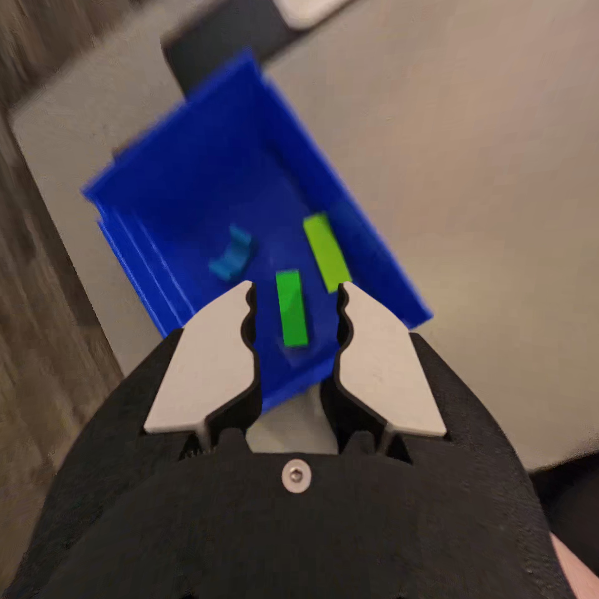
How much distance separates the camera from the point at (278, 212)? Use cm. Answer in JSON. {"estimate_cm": 32.0}
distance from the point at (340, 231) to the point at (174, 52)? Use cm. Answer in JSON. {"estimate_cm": 34.7}
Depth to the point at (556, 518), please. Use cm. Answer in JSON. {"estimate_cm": 34.9}
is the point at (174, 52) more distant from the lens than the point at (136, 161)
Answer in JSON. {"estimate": true}
